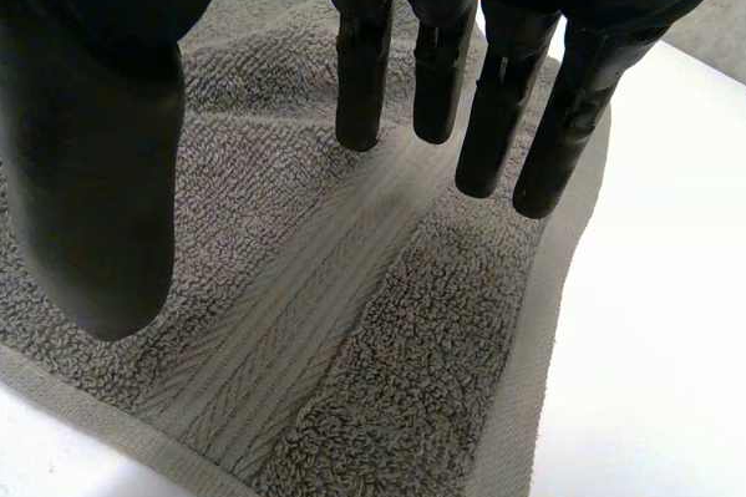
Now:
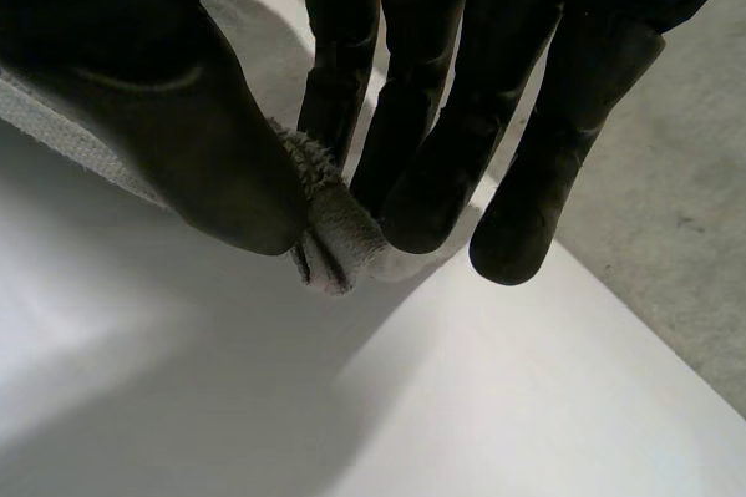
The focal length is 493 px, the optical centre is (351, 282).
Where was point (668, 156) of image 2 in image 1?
out of view
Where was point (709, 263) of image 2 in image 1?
out of view
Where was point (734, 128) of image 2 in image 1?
out of view
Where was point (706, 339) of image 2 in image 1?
out of view
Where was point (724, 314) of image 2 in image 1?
out of view
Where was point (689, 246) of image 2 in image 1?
out of view
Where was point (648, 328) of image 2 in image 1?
out of view
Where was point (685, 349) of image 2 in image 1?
out of view
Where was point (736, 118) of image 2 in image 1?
out of view
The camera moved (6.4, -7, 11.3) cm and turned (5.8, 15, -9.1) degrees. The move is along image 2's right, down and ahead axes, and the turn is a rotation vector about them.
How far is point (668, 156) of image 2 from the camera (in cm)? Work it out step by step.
Match in image 1: out of view, so can't triangulate
Depth ≈ 51.1 cm
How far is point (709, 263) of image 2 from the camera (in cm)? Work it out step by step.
Match in image 1: out of view, so can't triangulate
Depth ≈ 52.0 cm
